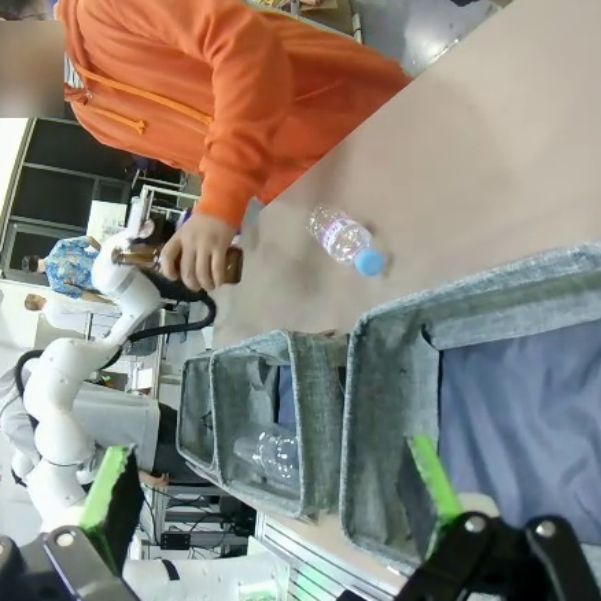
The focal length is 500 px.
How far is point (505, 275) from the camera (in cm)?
30.1
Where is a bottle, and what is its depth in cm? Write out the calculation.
Pixel: (343, 238)
Edges: (334, 259), (358, 225)
Span in pixels = √((358 − 334)² + (259 − 225)²) = 42 px
True span ≈ 5.1 cm
Distance from the camera = focal length × true span ÷ span in pixels = 500 × 5.1 ÷ 42 = 60.7 cm
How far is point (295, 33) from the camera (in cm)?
75.8
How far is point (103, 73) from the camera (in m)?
0.78
